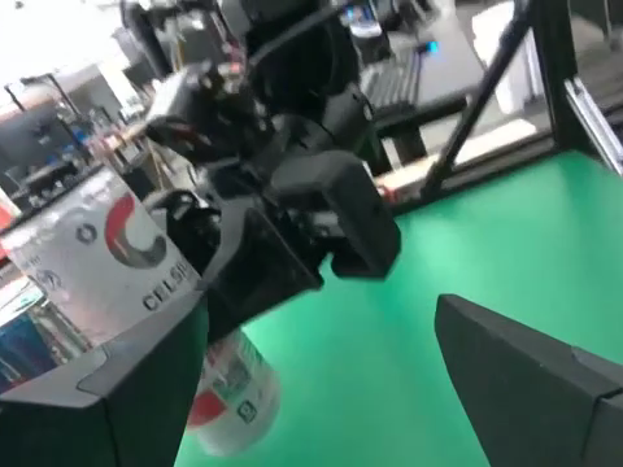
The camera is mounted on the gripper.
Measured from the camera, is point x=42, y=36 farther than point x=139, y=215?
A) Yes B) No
A
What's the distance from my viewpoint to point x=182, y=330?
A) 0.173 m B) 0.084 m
B
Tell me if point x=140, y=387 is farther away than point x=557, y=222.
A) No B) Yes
A
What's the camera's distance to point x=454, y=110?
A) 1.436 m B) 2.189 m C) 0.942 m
C
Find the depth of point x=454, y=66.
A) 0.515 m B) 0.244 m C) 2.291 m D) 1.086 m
D
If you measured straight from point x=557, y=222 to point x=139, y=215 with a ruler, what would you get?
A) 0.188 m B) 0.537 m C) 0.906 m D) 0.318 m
B
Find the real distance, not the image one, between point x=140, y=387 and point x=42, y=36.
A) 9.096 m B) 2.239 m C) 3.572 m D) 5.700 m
D
